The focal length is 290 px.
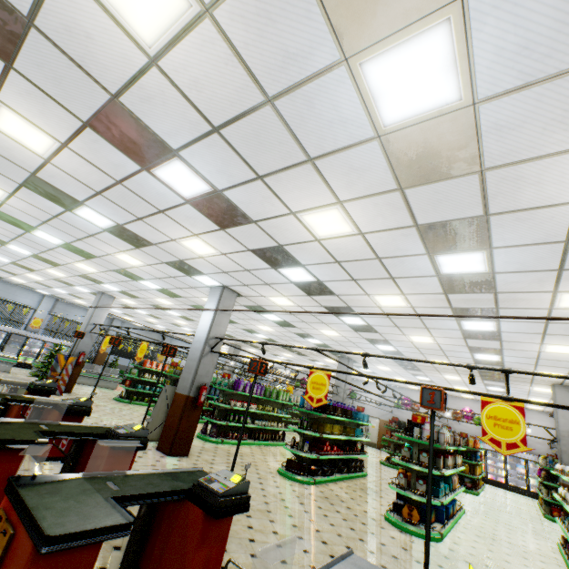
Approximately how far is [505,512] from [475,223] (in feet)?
44.0

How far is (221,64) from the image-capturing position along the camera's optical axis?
2.87 m

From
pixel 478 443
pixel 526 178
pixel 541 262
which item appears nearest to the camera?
pixel 526 178

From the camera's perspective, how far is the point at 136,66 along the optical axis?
311 centimetres

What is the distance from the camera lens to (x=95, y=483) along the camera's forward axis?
2.84m

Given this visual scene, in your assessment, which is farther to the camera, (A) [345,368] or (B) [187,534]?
(A) [345,368]

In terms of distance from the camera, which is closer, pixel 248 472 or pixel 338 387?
pixel 248 472

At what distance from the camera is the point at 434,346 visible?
10.5m

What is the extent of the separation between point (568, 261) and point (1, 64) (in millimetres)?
8123

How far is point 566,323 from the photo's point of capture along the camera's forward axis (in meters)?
6.42

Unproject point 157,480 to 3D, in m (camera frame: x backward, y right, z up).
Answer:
(-3.31, -1.43, -2.22)

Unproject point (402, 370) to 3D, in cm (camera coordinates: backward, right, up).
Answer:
(-1674, 681, -496)

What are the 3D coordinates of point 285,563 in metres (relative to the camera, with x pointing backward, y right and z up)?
(-4.18, 0.02, -3.98)

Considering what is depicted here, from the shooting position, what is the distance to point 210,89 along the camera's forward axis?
3.16m

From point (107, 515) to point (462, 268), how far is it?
5.92 metres

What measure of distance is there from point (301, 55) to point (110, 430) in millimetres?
5573

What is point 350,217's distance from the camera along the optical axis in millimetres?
4661

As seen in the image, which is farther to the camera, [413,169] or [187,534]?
[413,169]

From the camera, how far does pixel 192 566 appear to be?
2.89m

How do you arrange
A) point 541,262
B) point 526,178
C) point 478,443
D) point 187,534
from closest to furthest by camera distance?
1. point 187,534
2. point 526,178
3. point 541,262
4. point 478,443

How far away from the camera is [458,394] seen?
20.5 metres

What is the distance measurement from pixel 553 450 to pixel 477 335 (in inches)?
660

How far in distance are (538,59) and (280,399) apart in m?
13.9
